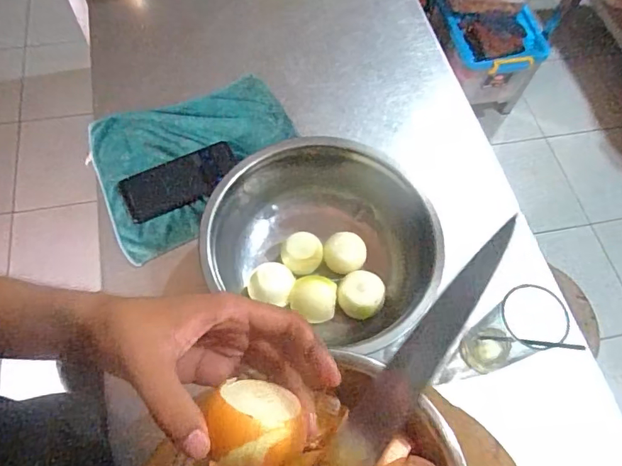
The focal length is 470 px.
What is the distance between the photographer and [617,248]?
65.96 inches

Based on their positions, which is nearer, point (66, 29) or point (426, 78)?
point (426, 78)

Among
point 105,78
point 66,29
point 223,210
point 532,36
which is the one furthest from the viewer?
point 66,29

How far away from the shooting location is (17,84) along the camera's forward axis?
1950 mm

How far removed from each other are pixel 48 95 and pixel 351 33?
1550mm

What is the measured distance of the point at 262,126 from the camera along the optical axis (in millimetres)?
758

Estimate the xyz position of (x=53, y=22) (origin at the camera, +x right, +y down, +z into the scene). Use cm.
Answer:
(-111.3, -91.0, 205.3)

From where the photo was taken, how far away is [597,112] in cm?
180.1

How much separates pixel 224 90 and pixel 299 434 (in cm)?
62.2

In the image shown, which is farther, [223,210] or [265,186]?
[265,186]

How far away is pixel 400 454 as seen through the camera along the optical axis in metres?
0.410

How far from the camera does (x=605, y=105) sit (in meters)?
1.781

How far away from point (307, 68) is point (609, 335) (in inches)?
51.99

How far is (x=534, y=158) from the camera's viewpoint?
177.4cm

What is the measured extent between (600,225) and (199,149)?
158.4 centimetres

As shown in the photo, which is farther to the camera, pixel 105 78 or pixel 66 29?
pixel 66 29

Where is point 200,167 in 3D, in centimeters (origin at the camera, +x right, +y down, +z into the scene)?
(-16.3, -9.7, 69.7)

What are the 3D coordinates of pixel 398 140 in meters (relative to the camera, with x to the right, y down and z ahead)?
(0.142, -0.151, 0.770)

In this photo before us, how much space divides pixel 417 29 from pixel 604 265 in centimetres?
120.4

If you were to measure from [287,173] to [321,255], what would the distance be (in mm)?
123

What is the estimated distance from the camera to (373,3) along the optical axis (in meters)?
0.911

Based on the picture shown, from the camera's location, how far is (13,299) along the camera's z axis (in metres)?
0.333

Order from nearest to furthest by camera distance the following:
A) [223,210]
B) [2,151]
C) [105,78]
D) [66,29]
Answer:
[223,210] → [105,78] → [2,151] → [66,29]
